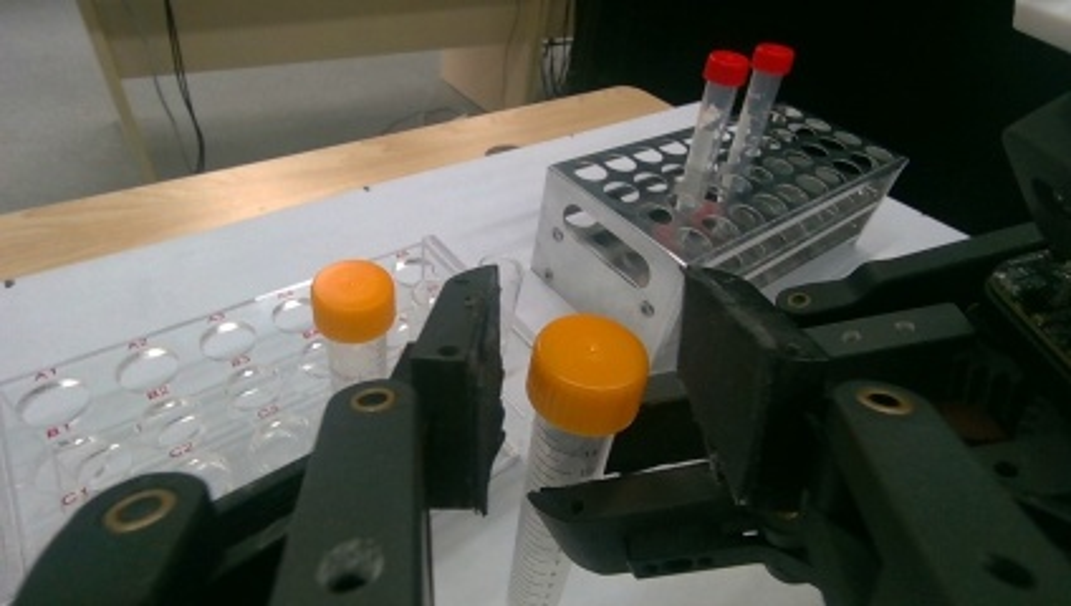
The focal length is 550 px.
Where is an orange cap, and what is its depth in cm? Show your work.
Pixel: (589, 367)
Endpoints: (532, 363), (646, 386)
Apparent size = √((646 − 532)² + (386 − 363)²) = 116 px
Real size ≈ 2.0 cm
Depth = focal length × real size / apparent size = 550 × 2.0 / 116 = 9.5 cm
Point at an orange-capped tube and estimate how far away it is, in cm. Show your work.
Pixel: (352, 284)
Endpoints: (320, 328), (393, 316)
Apparent size = √((393 − 320)² + (328 − 316)²) = 74 px
Real size ≈ 1.8 cm
Depth = focal length × real size / apparent size = 550 × 1.8 / 74 = 13.4 cm
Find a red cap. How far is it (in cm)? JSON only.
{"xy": [726, 64], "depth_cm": 27.6}
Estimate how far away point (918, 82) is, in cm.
89.7
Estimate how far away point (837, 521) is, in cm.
6.4
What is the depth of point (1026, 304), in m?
0.10
